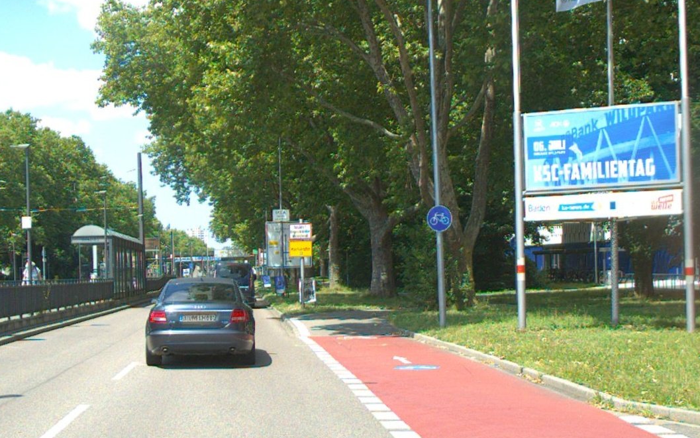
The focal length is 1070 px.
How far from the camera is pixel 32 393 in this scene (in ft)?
45.0

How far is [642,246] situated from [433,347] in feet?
114

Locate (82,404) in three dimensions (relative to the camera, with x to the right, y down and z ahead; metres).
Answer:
(-3.11, 2.06, 12.23)

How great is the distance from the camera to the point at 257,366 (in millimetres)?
17261

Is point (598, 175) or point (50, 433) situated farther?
point (598, 175)

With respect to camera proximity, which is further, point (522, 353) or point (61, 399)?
point (522, 353)

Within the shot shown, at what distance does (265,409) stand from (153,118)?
46.7m

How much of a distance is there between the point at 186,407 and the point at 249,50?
824 inches

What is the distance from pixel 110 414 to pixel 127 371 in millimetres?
5329

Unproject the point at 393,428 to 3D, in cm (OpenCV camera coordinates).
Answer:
(43, 195, 1045)

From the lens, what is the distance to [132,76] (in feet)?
161

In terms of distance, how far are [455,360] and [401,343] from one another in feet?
16.4

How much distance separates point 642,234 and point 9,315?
35698 mm

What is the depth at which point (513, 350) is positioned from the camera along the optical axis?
59.4ft

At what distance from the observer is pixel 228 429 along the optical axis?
1038 centimetres

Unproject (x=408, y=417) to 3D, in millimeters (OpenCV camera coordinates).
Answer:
(621, 2000, 11314)

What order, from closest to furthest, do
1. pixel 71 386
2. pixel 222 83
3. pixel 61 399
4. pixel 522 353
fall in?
pixel 61 399 → pixel 71 386 → pixel 522 353 → pixel 222 83

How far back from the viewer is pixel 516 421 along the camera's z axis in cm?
1090

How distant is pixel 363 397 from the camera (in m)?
13.0

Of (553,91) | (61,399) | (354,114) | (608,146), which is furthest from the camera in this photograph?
(354,114)

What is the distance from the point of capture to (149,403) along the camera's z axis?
492 inches

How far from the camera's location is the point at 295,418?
36.8ft

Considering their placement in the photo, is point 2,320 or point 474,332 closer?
point 474,332
